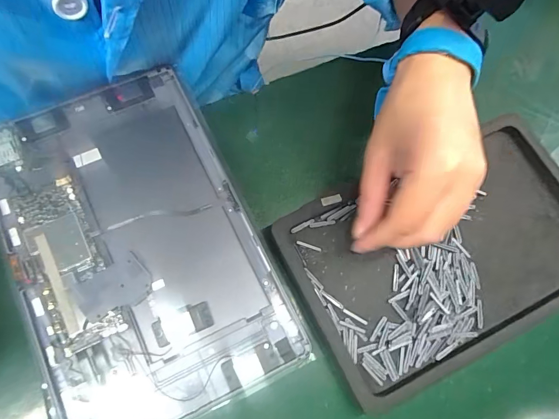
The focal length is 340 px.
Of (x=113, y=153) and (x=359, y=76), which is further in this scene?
(x=359, y=76)

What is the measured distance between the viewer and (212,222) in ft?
0.846

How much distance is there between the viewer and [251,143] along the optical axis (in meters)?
0.309

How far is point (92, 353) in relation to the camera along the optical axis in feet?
0.698

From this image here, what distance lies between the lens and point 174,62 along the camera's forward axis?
28.2cm

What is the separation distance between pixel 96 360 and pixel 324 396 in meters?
0.166

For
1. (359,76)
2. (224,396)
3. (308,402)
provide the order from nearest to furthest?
1. (224,396)
2. (308,402)
3. (359,76)

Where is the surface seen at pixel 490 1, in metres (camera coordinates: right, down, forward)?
(0.121, -0.120, 0.224)

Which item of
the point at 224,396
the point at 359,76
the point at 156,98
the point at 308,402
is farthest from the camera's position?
the point at 359,76

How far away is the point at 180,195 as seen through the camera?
0.262 metres

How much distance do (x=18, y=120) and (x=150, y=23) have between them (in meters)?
0.129

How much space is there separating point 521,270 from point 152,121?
1.069 feet

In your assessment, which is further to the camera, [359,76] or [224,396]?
[359,76]

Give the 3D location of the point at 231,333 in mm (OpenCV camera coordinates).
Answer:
(-34, 86, 233)

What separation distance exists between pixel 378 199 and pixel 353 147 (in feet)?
0.305

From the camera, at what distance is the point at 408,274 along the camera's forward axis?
279 mm

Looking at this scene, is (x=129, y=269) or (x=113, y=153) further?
(x=113, y=153)

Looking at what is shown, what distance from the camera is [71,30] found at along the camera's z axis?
0.725ft

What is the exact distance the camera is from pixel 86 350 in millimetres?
213

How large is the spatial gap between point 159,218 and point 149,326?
79 mm

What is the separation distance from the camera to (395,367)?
255 mm

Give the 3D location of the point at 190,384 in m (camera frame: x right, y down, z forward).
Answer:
(-0.060, 0.117, 0.219)

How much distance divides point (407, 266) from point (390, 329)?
51mm
